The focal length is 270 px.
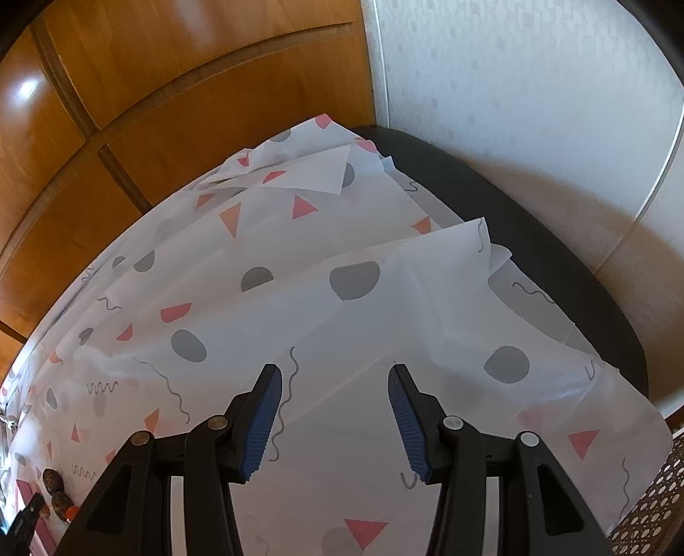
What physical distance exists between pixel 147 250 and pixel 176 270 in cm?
9.5

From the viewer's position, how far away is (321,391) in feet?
0.576

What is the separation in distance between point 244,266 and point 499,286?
23.2 cm

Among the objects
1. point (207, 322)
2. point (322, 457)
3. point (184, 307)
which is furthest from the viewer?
point (184, 307)

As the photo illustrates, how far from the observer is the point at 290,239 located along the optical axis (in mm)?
254

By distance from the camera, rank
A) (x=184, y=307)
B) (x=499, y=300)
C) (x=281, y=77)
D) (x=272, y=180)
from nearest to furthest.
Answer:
(x=499, y=300), (x=184, y=307), (x=272, y=180), (x=281, y=77)

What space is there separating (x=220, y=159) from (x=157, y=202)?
0.108m

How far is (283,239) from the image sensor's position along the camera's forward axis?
0.255m

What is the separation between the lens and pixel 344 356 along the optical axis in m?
0.181

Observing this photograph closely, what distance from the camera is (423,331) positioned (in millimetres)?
166

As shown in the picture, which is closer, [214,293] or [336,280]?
[336,280]

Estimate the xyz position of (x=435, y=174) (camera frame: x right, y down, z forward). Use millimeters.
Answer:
(112, -126, 297)

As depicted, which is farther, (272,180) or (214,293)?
(272,180)

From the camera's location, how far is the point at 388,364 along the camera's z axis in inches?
7.09

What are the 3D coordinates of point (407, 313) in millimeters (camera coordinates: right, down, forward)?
(41, 22, 167)

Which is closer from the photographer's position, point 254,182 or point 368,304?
point 368,304

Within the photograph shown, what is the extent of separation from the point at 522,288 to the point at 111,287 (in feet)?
1.361

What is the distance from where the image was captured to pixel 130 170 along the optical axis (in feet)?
0.828

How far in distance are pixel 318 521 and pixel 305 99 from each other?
47.2 cm

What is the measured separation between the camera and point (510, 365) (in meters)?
0.141

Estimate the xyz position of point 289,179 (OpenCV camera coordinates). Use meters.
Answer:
(-0.053, -0.100, 0.261)

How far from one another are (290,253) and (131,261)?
0.754 ft

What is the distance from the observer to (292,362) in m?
0.183
